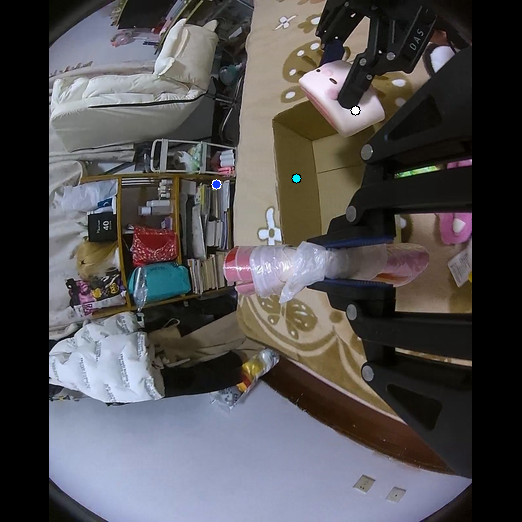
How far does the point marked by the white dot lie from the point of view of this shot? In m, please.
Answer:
0.115 meters
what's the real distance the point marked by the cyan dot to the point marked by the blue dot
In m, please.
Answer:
0.974 meters
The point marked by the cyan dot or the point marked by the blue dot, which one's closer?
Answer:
the point marked by the cyan dot
